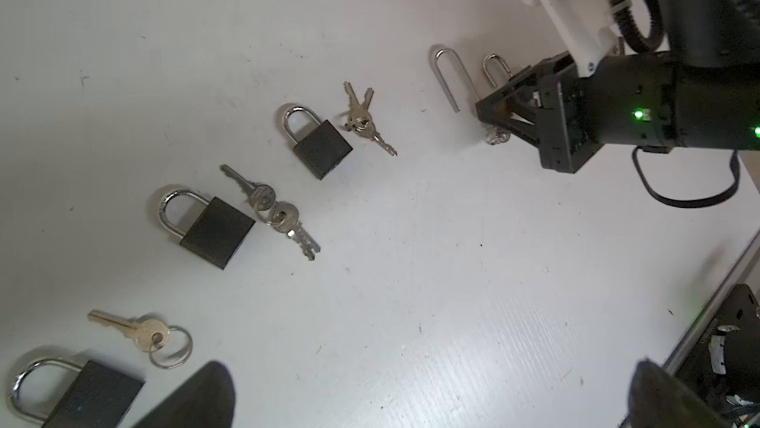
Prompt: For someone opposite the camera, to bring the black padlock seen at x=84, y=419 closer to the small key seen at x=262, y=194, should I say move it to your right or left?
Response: left

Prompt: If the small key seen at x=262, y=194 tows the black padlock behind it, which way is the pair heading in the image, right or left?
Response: right

